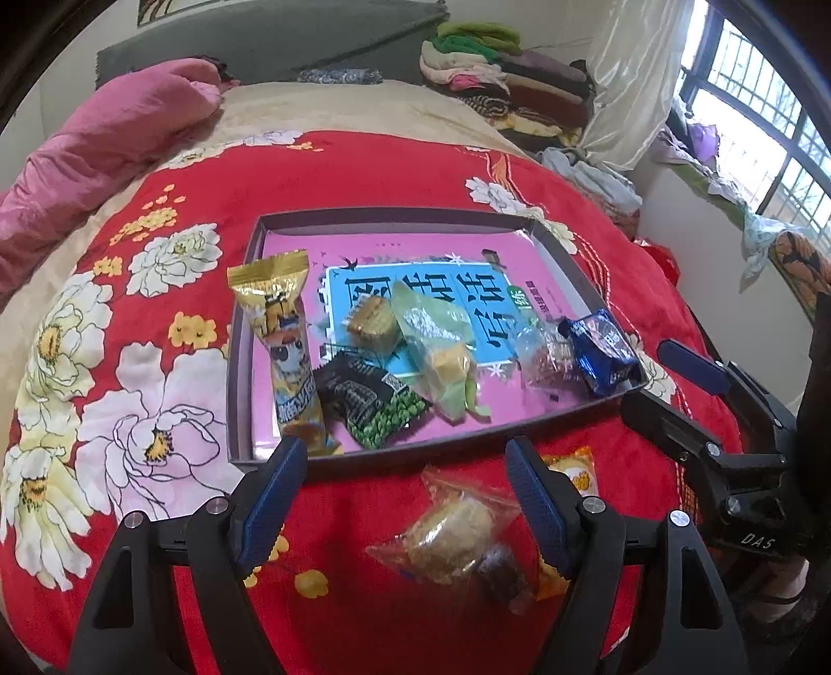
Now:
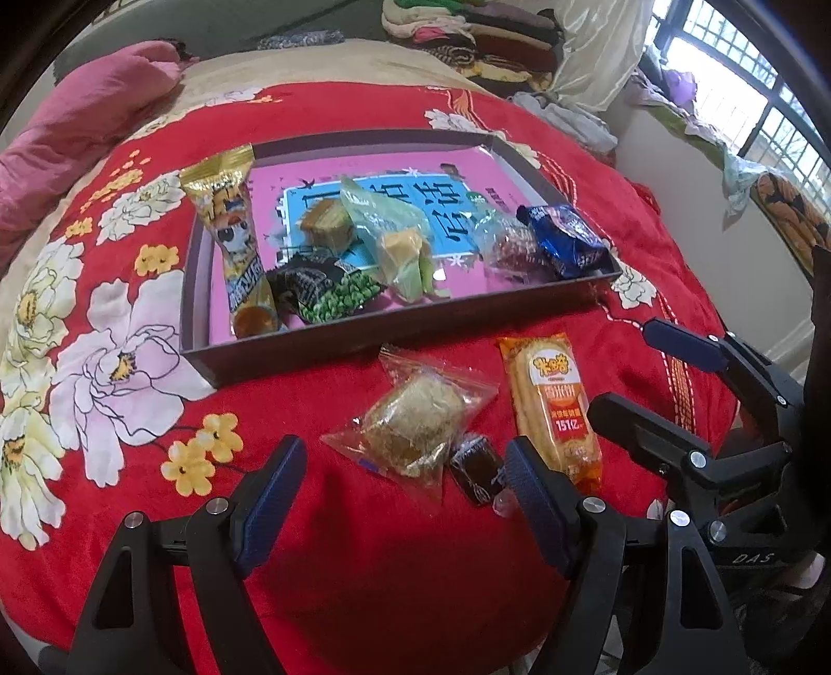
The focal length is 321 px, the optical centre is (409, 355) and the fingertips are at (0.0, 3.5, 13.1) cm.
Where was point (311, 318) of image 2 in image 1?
[361, 439]
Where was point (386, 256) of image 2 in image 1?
[433, 373]
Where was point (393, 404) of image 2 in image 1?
[434, 529]
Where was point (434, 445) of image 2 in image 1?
[467, 561]
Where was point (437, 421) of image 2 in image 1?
[472, 542]
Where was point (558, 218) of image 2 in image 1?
[596, 332]
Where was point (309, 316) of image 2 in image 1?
[359, 436]
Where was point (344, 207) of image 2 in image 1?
[392, 310]
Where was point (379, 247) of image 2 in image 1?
[426, 363]
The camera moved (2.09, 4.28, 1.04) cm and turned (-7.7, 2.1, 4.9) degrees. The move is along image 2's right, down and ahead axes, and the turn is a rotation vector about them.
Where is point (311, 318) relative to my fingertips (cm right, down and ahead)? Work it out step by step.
In image 1: (361, 439)
Lens distortion: small
With the camera's turn undone = (361, 439) rotated by (7.7, -2.1, -4.9) degrees = (356, 399)
Disparity in y = 399 − 318 = 81 px
Pixels from centre = 399 − 355 = 44 px
Depth = (focal length × move down − pixels from centre × move ahead) ÷ disparity = (321 × 4.28 − 44 × 1.04) ÷ 81 = (1373.88 − 45.76) ÷ 81 = 1328.12 ÷ 81 = 16.4 cm
Right of the camera ≈ -5.1 cm
Down from the camera ≈ -2.0 cm
From the fingertips = (right, down, depth) − fingertips = (-5.1, -2.0, 16.4) − (0.0, 3.5, 13.1) = (-5.1, -5.5, 3.3) cm
Between the fingers? no
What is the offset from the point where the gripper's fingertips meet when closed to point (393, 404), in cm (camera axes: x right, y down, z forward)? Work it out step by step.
In image 1: (434, 529)
Lens distortion: too large to triangulate
Depth ≈ 14.2 cm
Right of the camera = (x − centre x) × depth ÷ focal length = (393 − 409) × 14.2 ÷ 321 = -0.7 cm
Down from the camera = (y − centre y) × depth ÷ focal length = (404 − 355) × 14.2 ÷ 321 = 2.2 cm
From the fingertips = (right, down, depth) − fingertips = (-0.7, 2.2, 14.2) − (0.0, 3.5, 13.1) = (-0.7, -1.3, 1.1) cm
Between the fingers? maybe
